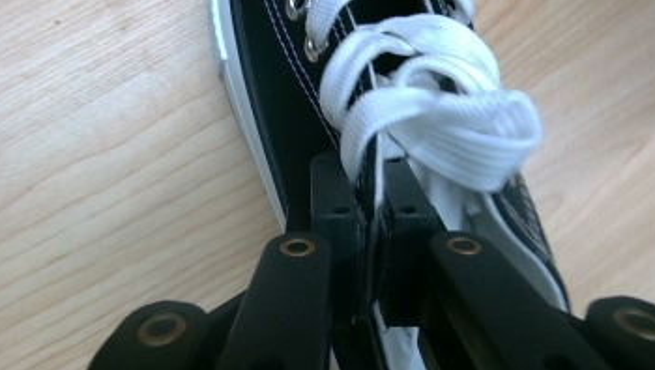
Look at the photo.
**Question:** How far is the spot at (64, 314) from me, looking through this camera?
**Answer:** Approximately 14.9 centimetres.

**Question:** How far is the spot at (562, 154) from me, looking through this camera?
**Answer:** Approximately 17.9 centimetres.

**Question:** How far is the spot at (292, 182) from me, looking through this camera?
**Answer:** Approximately 12.3 centimetres.

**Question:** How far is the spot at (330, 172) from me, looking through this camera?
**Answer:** Approximately 10.3 centimetres.

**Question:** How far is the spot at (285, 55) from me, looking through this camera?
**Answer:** Approximately 11.5 centimetres.

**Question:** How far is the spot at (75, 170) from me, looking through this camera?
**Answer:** Approximately 15.2 centimetres.

